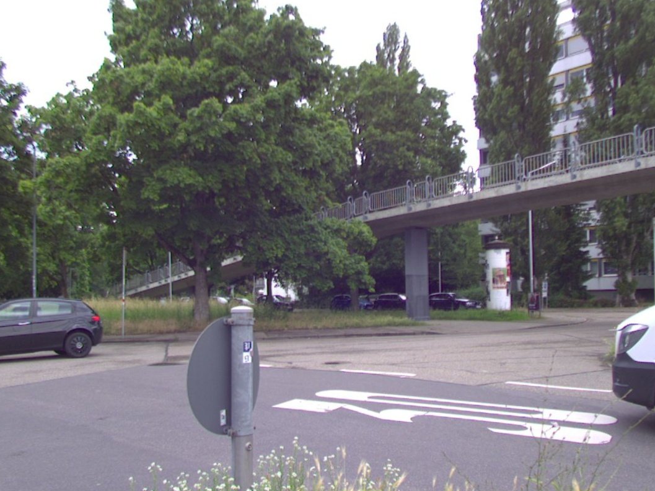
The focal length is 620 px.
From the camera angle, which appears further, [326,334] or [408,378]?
[326,334]

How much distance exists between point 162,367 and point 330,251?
12889mm

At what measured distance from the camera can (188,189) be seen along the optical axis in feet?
67.5

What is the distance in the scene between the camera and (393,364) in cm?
1228

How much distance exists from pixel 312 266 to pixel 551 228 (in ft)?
98.9

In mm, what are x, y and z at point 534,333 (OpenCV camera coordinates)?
(7427, 3080, 22197)

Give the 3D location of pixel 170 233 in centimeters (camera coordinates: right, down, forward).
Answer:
(-592, -45, 2333)

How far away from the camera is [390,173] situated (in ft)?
136

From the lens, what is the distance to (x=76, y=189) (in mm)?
21298

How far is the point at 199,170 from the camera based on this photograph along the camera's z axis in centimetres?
2061

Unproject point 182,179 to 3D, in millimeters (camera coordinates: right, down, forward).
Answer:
(-4435, -1956, 18991)

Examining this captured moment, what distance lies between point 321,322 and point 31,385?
1705 centimetres

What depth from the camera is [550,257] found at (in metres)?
47.8

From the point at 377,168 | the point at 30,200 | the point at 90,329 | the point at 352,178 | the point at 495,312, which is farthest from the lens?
the point at 352,178

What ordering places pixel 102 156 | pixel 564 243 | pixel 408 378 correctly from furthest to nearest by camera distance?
pixel 564 243 → pixel 102 156 → pixel 408 378

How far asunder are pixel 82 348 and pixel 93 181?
9978mm

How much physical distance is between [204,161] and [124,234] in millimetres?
5840

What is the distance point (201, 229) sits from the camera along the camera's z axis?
73.0 ft

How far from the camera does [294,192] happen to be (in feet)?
72.1

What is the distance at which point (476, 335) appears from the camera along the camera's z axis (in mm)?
21568

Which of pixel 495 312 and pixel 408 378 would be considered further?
pixel 495 312

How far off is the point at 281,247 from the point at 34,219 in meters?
9.50
